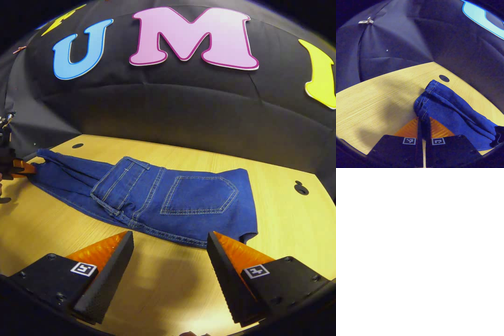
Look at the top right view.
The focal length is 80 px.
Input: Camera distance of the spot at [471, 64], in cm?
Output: ~29.3 cm
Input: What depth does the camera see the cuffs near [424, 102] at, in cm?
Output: ~16.5 cm
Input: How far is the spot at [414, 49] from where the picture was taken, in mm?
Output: ~403 mm
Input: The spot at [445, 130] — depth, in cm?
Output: ~8.6 cm
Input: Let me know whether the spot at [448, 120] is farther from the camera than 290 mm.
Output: No
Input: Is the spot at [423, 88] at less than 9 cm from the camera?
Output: No
